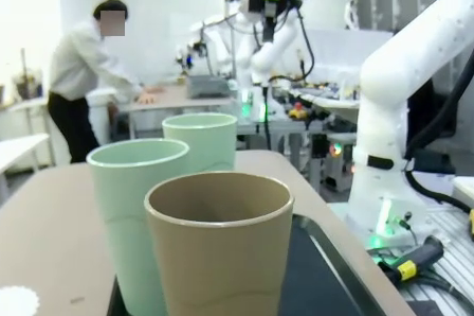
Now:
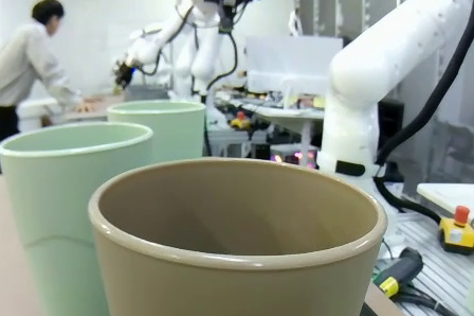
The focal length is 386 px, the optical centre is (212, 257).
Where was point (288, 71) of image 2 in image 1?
[343, 63]
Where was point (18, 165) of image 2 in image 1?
[103, 172]
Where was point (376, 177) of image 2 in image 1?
[405, 170]
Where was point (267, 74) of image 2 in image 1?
[323, 66]
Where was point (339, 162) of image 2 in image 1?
[370, 157]
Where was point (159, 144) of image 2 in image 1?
[200, 151]
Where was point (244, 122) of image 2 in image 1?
[302, 112]
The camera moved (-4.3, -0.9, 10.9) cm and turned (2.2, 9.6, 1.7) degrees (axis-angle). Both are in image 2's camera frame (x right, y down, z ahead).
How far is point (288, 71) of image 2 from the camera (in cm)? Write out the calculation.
In image 1: (343, 63)
Lens distortion: too large to triangulate
Depth ≈ 197.7 cm
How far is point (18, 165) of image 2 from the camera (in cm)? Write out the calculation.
In image 1: (103, 172)
Lens distortion: too large to triangulate
Depth ≈ 16.2 cm
